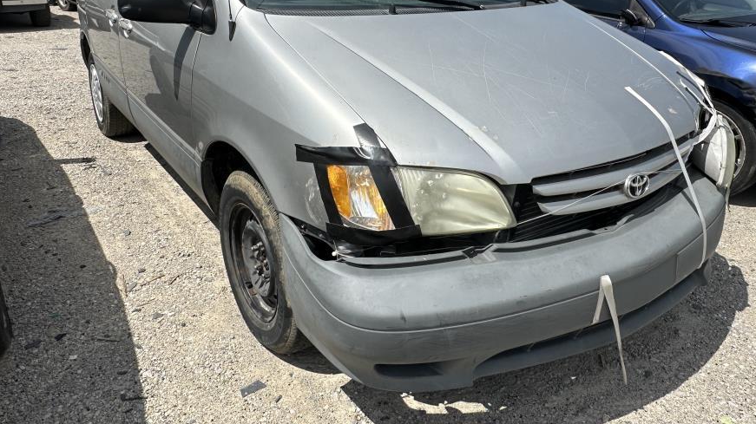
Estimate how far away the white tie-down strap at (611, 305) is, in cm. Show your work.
Edge pixels: (604, 274), (625, 385)
Actual size: about 35.6 cm
Size in pixels = sqrt((625 - 604)^2 + (385 - 274)^2) = 113 px
Focal length: about 600 px
Depth = focal length * actual size / size in pixels = 600 * 35.6 / 113 = 189.0 cm
